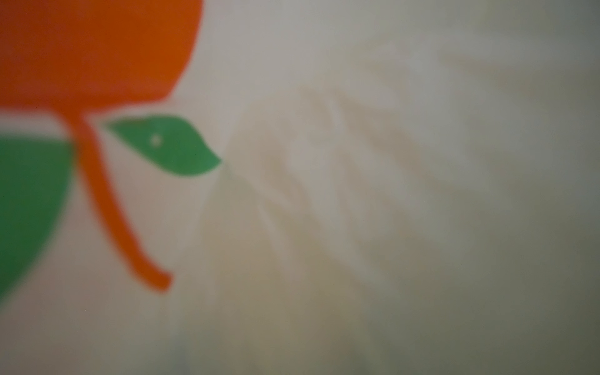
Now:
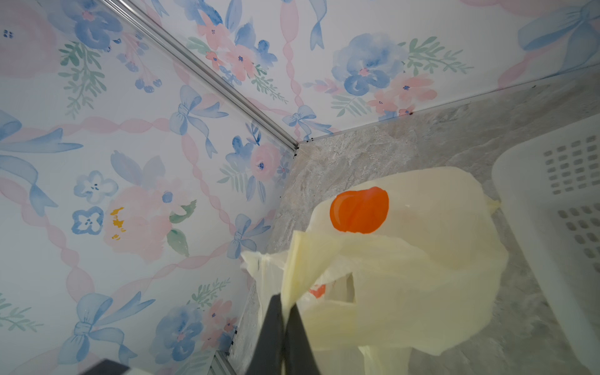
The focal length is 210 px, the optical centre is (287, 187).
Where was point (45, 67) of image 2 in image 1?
out of view
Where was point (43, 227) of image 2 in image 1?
out of view
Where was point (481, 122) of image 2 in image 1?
out of view
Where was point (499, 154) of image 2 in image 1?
out of view
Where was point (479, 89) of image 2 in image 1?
out of view
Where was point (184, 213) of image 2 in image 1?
out of view
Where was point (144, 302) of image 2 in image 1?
out of view
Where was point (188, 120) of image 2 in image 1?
out of view
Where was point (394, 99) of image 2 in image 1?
out of view
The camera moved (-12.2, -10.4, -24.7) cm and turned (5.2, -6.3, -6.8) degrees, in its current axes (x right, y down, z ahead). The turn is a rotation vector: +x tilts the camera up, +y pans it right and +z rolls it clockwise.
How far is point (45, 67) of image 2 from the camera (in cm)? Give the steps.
Match in image 1: out of view, so can't triangulate
Depth ≈ 43.6 cm
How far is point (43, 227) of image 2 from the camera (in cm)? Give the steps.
Match in image 1: out of view, so can't triangulate
Depth ≈ 43.0 cm
